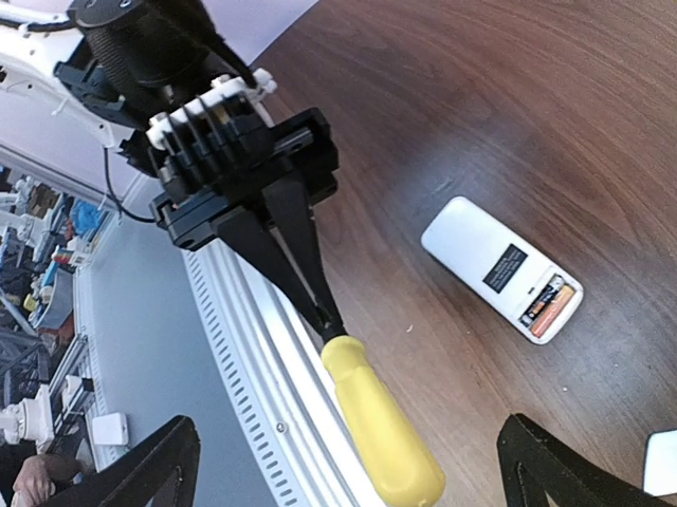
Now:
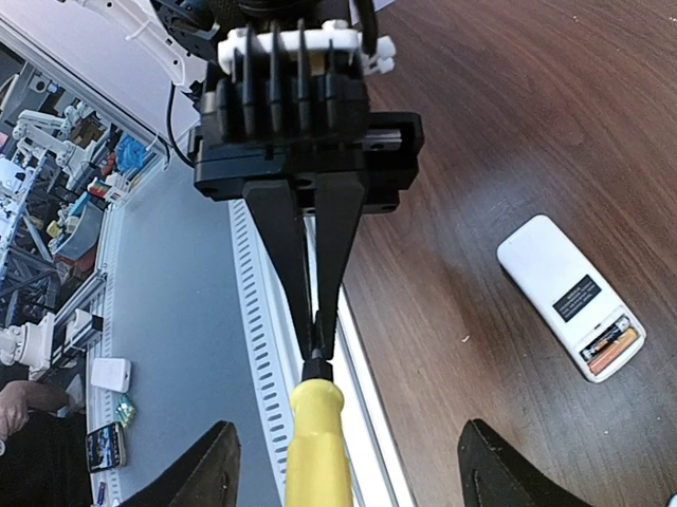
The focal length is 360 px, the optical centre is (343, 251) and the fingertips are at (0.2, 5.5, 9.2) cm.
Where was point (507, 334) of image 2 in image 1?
[447, 316]
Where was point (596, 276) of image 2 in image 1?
[520, 243]
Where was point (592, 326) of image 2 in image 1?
[526, 292]
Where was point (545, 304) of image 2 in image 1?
[475, 281]
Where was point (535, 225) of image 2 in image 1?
[453, 207]
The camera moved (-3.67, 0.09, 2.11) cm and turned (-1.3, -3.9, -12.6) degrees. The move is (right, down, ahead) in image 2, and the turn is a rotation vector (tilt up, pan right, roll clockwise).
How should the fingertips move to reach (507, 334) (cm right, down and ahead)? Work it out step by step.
In image 1: (447, 316)
Lens distortion: too large to triangulate
Depth: about 25.3 cm
Right of the camera: about 12.6 cm
Down from the camera: about 6.4 cm
From the fingertips = (right, down, depth) - fingertips = (12.6, 6.4, 25.3) - (0.2, 5.5, 9.2) = (12.4, 0.9, 16.1) cm
Between the fingers? no
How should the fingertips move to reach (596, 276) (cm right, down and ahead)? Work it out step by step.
In image 1: (520, 243)
Lens distortion: too large to triangulate
Depth: about 21.7 cm
Right of the camera: about 18.4 cm
Down from the camera: about 1.8 cm
From the fingertips = (right, down, depth) - fingertips = (18.4, 1.8, 21.7) - (0.2, 5.5, 9.2) = (18.2, -3.7, 12.5) cm
Between the fingers? no
